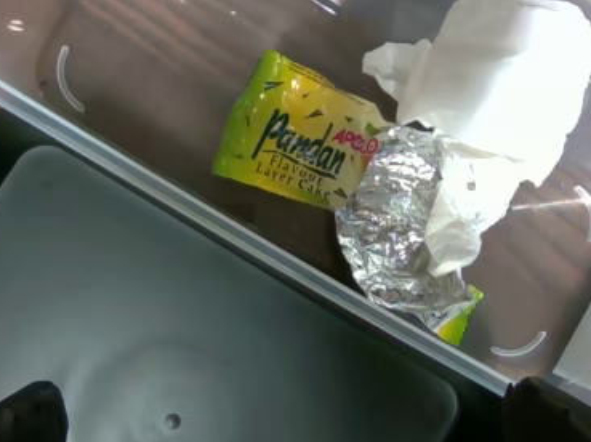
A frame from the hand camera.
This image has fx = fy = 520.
the black tray near (172,333) distance from fingertips ... 15.9 centimetres
forward end effector travel left to the napkin near (500,53) ... 12.2 centimetres
the napkin near (500,53) alignment move from the gripper axis ... right: 7.7 centimetres, up: 4.5 centimetres
